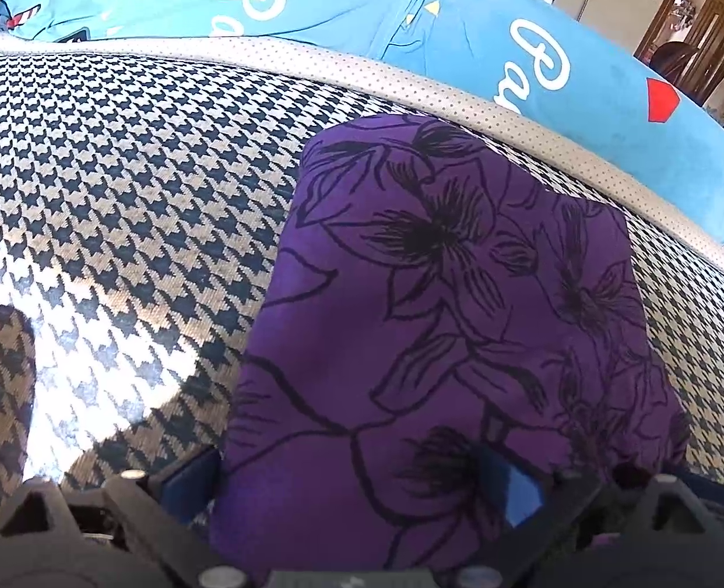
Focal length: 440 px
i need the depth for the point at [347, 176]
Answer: about 20.3 cm
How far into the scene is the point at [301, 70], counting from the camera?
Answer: about 45.0 cm
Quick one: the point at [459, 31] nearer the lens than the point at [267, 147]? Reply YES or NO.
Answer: NO
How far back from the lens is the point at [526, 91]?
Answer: about 46.0 cm
